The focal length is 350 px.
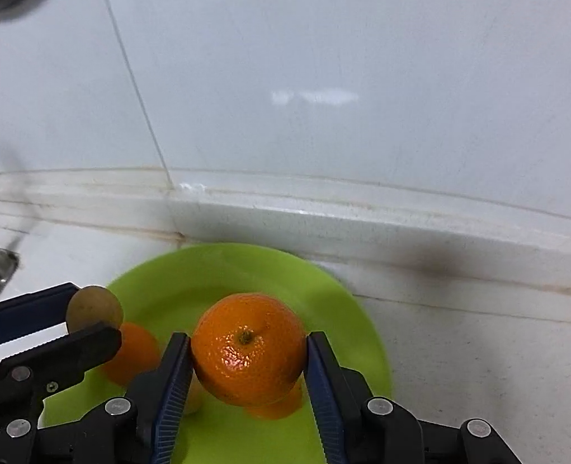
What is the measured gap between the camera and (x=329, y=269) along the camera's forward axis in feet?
0.84

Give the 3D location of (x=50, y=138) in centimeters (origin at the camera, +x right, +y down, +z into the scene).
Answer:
(-21.5, -9.1, 25.9)

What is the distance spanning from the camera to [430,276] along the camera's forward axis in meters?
0.24

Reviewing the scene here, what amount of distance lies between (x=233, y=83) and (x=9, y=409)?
197mm

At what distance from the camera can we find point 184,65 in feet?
0.62

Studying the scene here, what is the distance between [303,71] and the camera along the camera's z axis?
0.18 meters

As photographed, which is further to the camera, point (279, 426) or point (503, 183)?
point (503, 183)

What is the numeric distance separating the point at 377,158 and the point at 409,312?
0.344 ft

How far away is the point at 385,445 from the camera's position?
6.2 cm

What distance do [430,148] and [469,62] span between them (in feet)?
0.20

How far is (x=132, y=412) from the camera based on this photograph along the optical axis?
0.07 meters

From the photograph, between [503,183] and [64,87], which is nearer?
[503,183]

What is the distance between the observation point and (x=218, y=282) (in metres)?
0.24

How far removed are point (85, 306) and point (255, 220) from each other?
0.14m

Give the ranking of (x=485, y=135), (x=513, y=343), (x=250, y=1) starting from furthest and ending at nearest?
(x=513, y=343), (x=485, y=135), (x=250, y=1)

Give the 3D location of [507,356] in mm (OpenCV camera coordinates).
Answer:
(155, 81, 190)

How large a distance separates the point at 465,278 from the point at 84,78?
32.2 centimetres

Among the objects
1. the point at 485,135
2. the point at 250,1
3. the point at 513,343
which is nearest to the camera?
the point at 250,1

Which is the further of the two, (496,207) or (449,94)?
(496,207)

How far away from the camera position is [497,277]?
0.23 m

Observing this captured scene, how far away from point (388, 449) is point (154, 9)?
0.23 metres

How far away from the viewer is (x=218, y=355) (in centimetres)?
10.2

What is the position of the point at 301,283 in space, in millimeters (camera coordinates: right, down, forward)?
(11, 34, 226)
